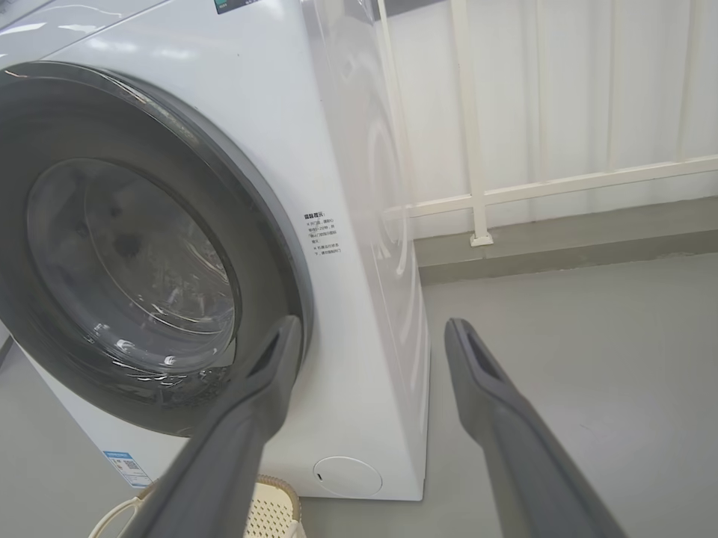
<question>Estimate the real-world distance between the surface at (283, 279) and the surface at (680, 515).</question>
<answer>0.589 metres.</answer>
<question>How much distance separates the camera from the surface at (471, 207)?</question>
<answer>1.152 metres.</answer>
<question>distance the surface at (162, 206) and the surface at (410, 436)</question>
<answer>0.439 metres.</answer>
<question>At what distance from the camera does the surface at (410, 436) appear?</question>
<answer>0.507 metres.</answer>
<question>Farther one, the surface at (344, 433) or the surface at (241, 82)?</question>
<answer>The surface at (344, 433).</answer>
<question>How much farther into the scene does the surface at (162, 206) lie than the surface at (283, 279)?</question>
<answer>0.064 metres.</answer>
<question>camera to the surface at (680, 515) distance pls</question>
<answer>0.453 metres.</answer>
